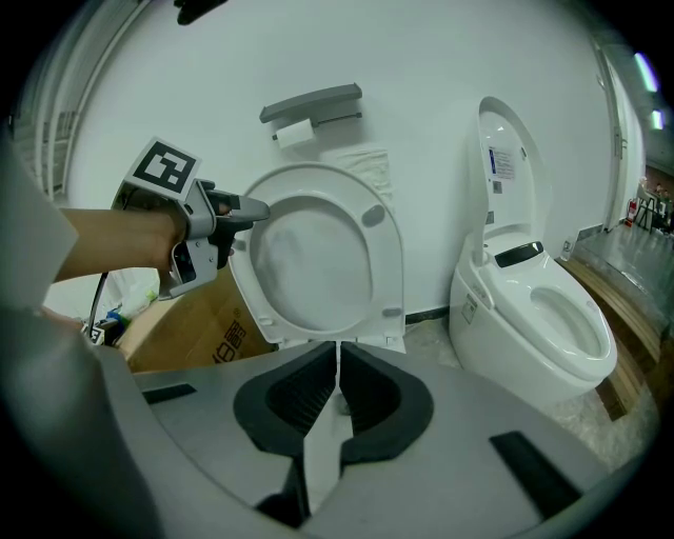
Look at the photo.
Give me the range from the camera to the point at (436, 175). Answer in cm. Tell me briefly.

Estimated at 46.2 cm.

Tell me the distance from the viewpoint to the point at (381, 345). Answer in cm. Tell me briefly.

34.8 cm or so.

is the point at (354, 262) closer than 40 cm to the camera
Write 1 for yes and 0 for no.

1

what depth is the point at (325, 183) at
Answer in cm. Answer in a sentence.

I'd say 23.9 cm.

